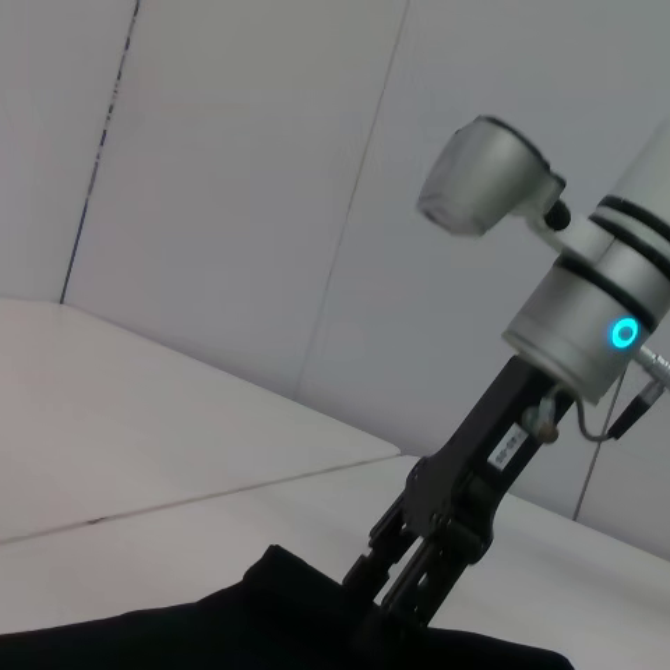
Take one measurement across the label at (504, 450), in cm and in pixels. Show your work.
True span: about 2.3 cm
Edges: (494, 465), (522, 428)
Apparent span = sqrt((522 - 494)^2 + (465 - 428)^2) = 46 px
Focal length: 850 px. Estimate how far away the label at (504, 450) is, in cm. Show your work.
Distance = focal length * true span / apparent span = 850 * 2.3 / 46 = 42.5 cm
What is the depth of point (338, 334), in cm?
102.7
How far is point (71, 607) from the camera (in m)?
0.440
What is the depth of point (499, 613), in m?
0.593
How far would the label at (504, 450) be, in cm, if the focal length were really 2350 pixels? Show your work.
Distance = focal length * true span / apparent span = 2350 * 2.3 / 46 = 117.5 cm
